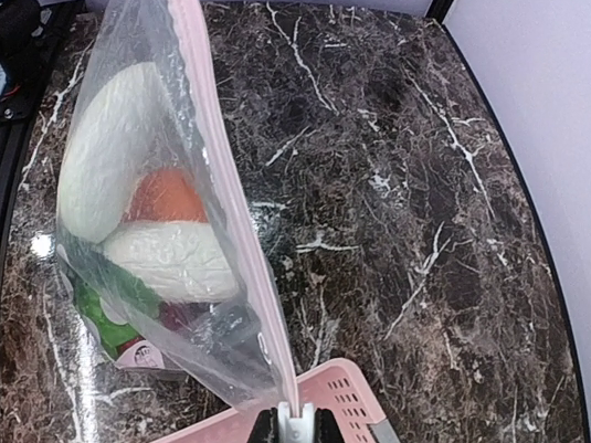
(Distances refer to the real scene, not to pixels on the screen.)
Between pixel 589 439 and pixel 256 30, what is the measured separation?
79.7 cm

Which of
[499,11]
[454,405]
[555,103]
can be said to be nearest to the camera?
[454,405]

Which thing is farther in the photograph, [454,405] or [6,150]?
[6,150]

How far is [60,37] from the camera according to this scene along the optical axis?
50.1cm

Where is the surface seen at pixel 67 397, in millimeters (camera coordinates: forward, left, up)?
(301, 227, -173)

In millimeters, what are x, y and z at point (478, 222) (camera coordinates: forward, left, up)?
(462, -243, 0)

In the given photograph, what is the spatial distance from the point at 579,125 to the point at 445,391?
40.1cm

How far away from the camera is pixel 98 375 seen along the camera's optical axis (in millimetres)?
318

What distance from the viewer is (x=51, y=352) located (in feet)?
1.038

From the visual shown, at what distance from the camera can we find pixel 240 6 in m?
0.591

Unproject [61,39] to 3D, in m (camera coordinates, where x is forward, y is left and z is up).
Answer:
(0.504, 0.393, 0.310)

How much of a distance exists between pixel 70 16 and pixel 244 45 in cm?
34.7

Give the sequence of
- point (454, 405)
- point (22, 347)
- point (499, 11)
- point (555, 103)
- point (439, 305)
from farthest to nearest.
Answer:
1. point (499, 11)
2. point (555, 103)
3. point (439, 305)
4. point (454, 405)
5. point (22, 347)

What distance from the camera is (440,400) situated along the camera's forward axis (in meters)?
0.357

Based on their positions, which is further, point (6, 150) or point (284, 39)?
point (284, 39)

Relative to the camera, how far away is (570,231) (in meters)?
0.445

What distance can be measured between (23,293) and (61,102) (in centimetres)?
27.6

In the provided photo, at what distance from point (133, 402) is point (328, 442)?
316 mm

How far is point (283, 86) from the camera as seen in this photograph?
0.512 metres

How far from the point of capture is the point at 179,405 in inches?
12.61

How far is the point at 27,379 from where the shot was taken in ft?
0.979

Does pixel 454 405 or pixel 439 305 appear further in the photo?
pixel 439 305

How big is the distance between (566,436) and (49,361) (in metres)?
0.623
